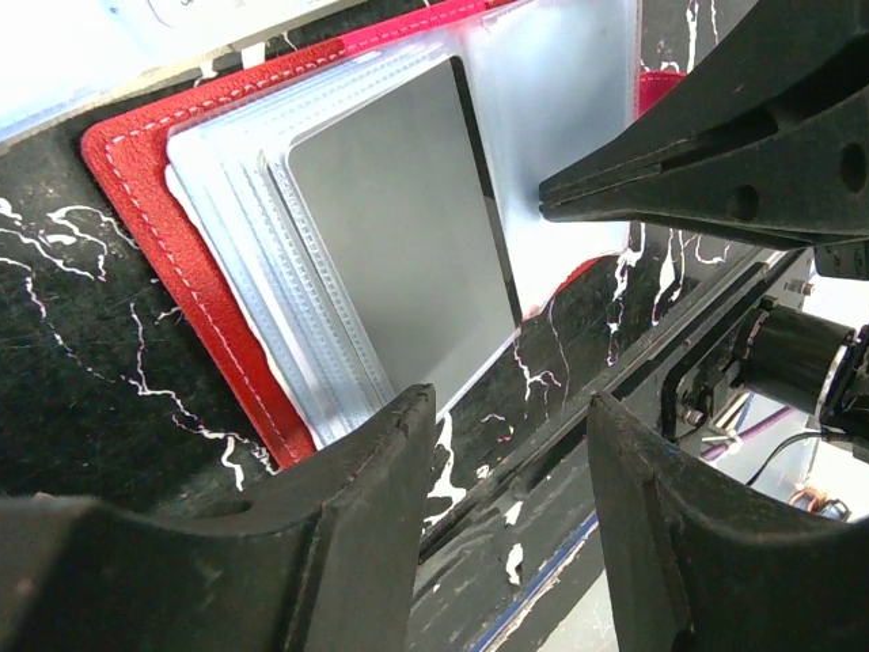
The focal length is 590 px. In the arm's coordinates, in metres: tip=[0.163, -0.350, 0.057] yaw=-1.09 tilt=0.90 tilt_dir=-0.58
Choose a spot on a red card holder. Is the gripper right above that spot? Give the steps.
Red card holder: pixel (122, 146)
Where the gripper would land: (438, 364)
Gap right in the picture ≈ -0.058 m
Gap up in the picture ≈ 0.065 m
Picture right, in the arm's axes = (cos(yaw), sin(yaw)) = (cos(-1.09), sin(-1.09)) = (0.462, -0.887)
Picture up, in the arm's axes = (-sin(yaw), cos(yaw)) = (0.887, 0.462)
Move = gap right × picture right + gap up × picture up = -0.058 × (0.462, -0.887) + 0.065 × (0.887, 0.462) = (0.031, 0.081) m
Goal = tip + move = (0.163, -0.350) + (0.031, 0.081) = (0.194, -0.269) m
Distance to move = √(0.031² + 0.081²) = 0.087 m
Lined up (within 0.02 m)? 0.087 ≥ 0.02, so no
